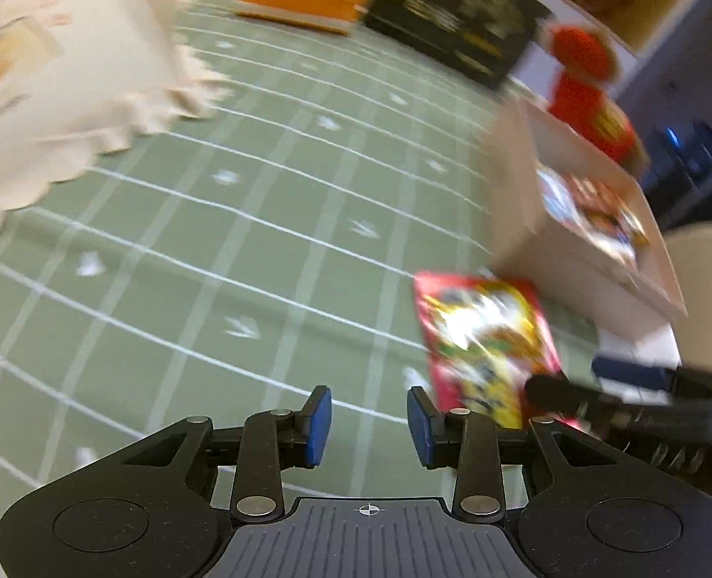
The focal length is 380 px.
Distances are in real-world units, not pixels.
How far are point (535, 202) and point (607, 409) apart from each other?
0.161 metres

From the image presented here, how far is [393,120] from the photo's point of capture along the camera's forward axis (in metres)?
0.338

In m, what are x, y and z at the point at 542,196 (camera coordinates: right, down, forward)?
(0.128, -0.065, 0.234)

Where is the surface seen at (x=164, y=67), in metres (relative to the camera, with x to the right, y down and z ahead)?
(-0.154, -0.179, 0.238)

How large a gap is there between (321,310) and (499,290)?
0.126 metres

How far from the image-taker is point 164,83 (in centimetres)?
24.4

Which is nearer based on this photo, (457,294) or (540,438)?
(540,438)

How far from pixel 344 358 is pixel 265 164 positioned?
5.89 inches

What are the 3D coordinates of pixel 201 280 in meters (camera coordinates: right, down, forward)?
(-0.086, -0.005, 0.199)

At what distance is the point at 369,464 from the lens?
17.8 cm

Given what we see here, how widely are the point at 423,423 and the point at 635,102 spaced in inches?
128.09

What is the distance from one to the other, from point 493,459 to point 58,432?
188 millimetres

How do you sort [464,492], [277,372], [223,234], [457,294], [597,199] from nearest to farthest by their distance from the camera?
[464,492] < [277,372] < [223,234] < [457,294] < [597,199]

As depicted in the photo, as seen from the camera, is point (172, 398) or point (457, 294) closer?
point (172, 398)

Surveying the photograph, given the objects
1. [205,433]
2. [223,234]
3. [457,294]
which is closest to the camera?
[205,433]

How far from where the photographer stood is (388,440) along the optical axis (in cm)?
18.8

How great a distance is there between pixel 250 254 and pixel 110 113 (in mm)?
164

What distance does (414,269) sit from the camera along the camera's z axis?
0.252 meters

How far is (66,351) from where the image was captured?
152 millimetres

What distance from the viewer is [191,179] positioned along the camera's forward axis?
0.231 meters

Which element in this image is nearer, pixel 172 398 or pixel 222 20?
pixel 172 398

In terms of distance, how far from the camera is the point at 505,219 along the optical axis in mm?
274

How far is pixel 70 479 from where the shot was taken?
0.179 ft
